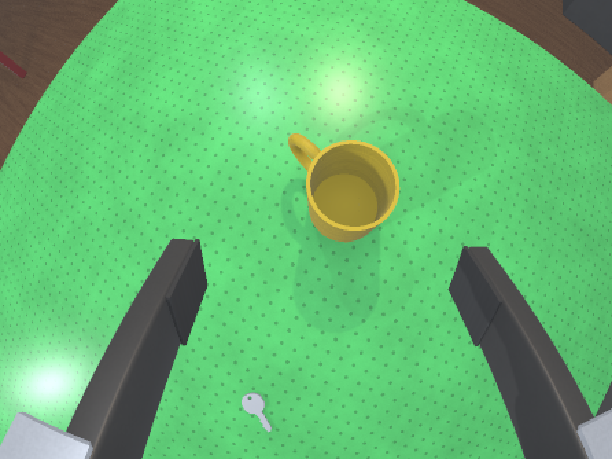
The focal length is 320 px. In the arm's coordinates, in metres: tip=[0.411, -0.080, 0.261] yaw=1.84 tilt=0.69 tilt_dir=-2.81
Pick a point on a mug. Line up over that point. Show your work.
Mug: at (346, 186)
Where the gripper would land if lowered straight down: (322, 272)
Offset right in the image: about 0.021 m
Offset up in the image: about 0.081 m
Image right, in the arm's axes = (cos(yaw), sin(yaw)) = (cos(1.84), sin(1.84)) = (-0.266, 0.964)
Image up, in the arm's axes = (-sin(yaw), cos(yaw)) = (-0.964, -0.266)
Move = offset right * image right + offset up * image up = 0.021 * (-0.266, 0.964) + 0.081 * (-0.964, -0.266) = (-0.084, -0.001) m
Target = tip + move = (0.411, -0.080) + (-0.084, -0.001) = (0.327, -0.081) m
Length of the move = sqrt((-0.084)^2 + (-0.001)^2) = 0.084 m
Already lined up (within 0.02 m)? 0.084 >= 0.02, so no
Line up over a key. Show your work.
Key: at (255, 407)
Where the gripper would land if lowered straight down: (322, 272)
Offset right in the image: about -0.057 m
Offset up in the image: about -0.135 m
Image right, in the arm's axes = (cos(yaw), sin(yaw)) = (cos(1.84), sin(1.84)) = (-0.266, 0.964)
Image up, in the arm's axes = (-sin(yaw), cos(yaw)) = (-0.964, -0.266)
Move = offset right * image right + offset up * image up = -0.057 * (-0.266, 0.964) + (-0.135) * (-0.964, -0.266) = (0.145, -0.019) m
Target = tip + move = (0.411, -0.080) + (0.145, -0.019) = (0.556, -0.099) m
Length of the move = sqrt(0.145^2 + (-0.019)^2) = 0.146 m
Already lined up (within 0.02 m)? 0.146 >= 0.02, so no
